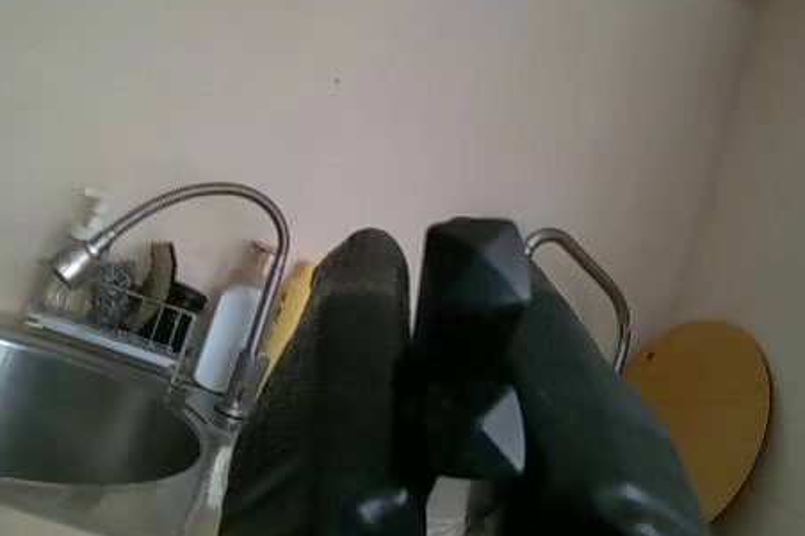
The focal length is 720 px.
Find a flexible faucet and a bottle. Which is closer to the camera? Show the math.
Flexible faucet: at (73, 264), depth: about 68.7 cm
Bottle: at (232, 321), depth: about 87.5 cm
Depths: 68.7 < 87.5
Closer: flexible faucet
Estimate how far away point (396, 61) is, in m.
0.97
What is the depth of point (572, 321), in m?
0.08
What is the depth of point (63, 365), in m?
0.82
